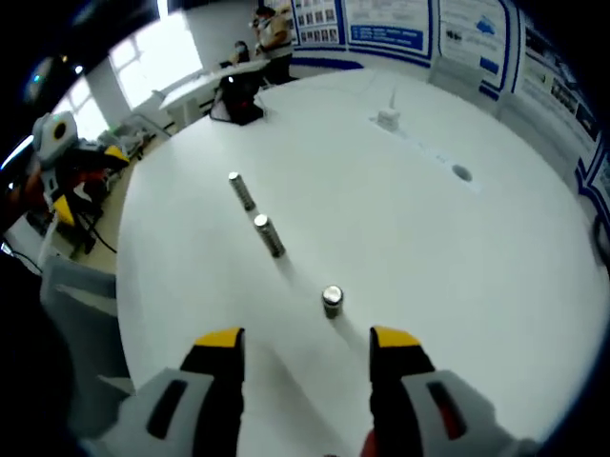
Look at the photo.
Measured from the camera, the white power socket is 30 cm away.
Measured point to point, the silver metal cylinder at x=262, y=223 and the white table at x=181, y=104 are 192 cm apart.
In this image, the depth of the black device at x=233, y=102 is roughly 42 cm.
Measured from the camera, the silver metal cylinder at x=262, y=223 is 17 cm away.
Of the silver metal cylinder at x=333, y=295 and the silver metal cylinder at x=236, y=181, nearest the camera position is the silver metal cylinder at x=333, y=295.
